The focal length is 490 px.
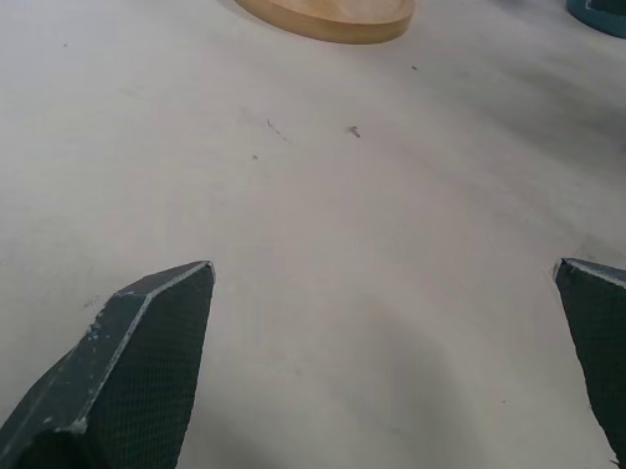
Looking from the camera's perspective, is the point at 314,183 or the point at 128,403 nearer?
the point at 128,403

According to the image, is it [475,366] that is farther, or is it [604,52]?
[604,52]

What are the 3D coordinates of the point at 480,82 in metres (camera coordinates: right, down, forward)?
(0.092, -0.084, 0.267)

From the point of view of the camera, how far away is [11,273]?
0.135 m

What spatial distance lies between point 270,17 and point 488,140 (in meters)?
0.137

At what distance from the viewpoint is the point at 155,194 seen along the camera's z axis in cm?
16.4

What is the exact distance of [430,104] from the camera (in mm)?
241

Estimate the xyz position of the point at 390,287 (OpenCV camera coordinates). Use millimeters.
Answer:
(24, 16, 152)

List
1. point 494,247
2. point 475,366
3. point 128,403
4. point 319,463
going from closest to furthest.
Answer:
point 128,403 → point 319,463 → point 475,366 → point 494,247

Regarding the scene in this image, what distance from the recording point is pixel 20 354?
120 millimetres

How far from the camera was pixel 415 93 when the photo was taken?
24.6cm

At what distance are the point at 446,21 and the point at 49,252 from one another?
11.23 inches

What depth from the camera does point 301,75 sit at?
239 mm

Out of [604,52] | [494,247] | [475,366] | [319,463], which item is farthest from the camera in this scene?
[604,52]

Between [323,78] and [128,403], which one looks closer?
[128,403]

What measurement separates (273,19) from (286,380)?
0.702 feet

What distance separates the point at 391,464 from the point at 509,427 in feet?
0.112

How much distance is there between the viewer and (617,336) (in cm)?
7.4

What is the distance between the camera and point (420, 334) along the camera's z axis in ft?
0.463

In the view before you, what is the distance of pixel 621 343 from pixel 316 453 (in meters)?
0.072

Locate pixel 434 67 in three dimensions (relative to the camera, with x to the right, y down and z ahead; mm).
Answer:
(68, -94, 272)

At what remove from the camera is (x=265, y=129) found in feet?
0.657

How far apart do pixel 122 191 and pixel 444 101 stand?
16.1 centimetres
